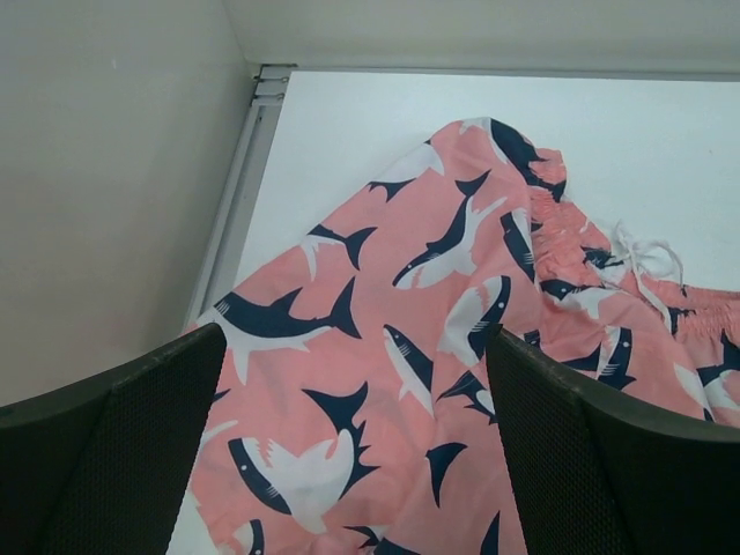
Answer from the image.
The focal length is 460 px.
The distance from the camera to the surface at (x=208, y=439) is 38.6cm.
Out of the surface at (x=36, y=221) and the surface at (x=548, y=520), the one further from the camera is the surface at (x=36, y=221).
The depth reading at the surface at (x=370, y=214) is 44.8cm.
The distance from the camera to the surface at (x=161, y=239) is 42.8cm.
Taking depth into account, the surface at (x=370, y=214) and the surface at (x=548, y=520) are 37.4cm apart.
